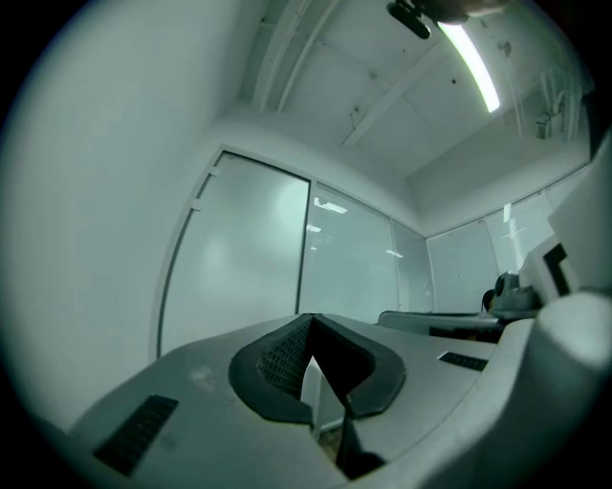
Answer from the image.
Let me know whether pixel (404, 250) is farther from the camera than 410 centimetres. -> nope
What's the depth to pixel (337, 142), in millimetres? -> about 1837 millimetres
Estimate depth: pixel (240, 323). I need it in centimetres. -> about 79.8 centimetres
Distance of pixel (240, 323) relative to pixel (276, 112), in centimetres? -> about 232.2 centimetres
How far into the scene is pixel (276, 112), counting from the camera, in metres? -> about 1.474 metres
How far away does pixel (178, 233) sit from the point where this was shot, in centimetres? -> about 74.2 centimetres
